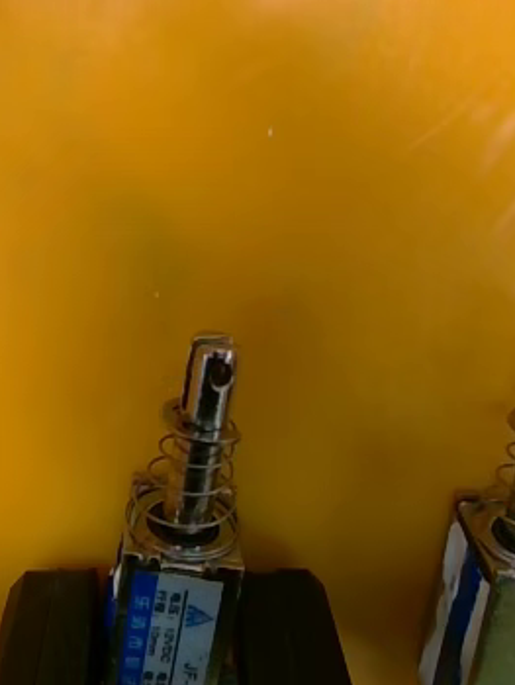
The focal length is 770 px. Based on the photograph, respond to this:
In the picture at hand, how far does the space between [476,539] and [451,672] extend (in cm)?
1.7

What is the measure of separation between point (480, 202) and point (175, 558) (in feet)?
0.173

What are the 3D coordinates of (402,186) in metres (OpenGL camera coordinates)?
(0.016, 0.018, -0.087)

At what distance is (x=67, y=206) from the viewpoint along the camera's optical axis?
85mm

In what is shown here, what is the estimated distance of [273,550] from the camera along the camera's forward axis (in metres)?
0.105

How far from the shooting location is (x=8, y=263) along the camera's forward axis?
87 mm

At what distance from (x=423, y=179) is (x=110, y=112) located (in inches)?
1.41

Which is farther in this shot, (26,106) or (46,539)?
(46,539)

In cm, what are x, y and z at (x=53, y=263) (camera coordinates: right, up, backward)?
(-2.4, 0.9, -8.8)

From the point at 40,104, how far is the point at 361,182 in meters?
0.037

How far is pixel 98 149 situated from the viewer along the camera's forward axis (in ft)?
0.272

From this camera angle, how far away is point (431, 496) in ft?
0.338

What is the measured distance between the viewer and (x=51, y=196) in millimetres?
85

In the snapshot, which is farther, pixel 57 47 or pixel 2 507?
pixel 2 507

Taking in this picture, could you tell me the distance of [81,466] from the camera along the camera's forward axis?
0.322ft

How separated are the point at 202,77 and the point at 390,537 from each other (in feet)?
0.205

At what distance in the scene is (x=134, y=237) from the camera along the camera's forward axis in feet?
0.286

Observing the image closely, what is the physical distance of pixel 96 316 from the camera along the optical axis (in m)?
0.091

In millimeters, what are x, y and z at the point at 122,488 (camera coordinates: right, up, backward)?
(-17, -18, -100)

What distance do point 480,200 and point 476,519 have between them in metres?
0.038
